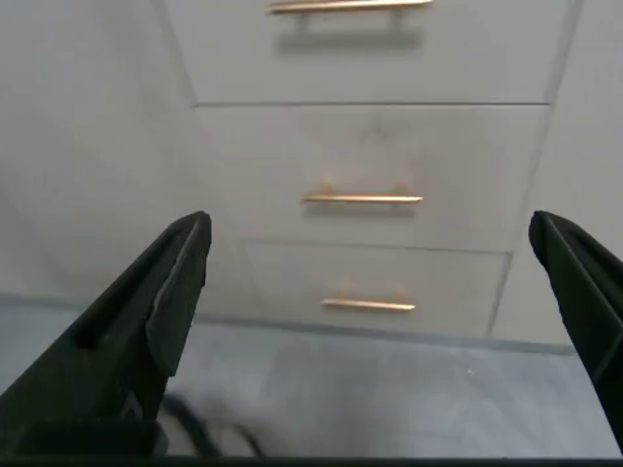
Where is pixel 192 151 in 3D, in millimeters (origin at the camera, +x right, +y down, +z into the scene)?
(-160, -111, 584)

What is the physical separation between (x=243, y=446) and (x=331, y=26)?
0.676 metres

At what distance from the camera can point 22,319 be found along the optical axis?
996 mm

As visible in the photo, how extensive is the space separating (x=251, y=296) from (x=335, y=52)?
51.4cm

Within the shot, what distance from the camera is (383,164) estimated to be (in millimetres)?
534

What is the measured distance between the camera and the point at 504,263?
2.035 ft

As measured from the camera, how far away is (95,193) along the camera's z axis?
69.0 centimetres

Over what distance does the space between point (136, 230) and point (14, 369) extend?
46.8 centimetres

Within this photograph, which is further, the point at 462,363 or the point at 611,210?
the point at 462,363

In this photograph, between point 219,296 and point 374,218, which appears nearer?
point 374,218

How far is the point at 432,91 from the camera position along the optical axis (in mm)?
452

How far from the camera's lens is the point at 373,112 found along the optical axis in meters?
0.485

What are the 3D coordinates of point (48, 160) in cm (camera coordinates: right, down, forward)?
(-38.8, -10.9, 65.2)

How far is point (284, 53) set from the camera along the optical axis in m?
0.454

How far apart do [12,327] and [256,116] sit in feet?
2.740

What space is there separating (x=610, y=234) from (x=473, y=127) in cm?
25.7

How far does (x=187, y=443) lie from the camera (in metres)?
0.752

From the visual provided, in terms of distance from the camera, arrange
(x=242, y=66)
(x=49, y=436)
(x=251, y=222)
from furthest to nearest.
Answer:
(x=251, y=222)
(x=242, y=66)
(x=49, y=436)

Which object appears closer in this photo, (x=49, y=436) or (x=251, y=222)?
(x=49, y=436)

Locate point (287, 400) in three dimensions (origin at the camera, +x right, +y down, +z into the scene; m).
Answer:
(-0.044, 0.305, 0.782)

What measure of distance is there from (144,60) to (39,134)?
23.2 centimetres

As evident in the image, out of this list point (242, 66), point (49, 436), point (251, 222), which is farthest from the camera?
point (251, 222)

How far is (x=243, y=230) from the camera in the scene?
682mm
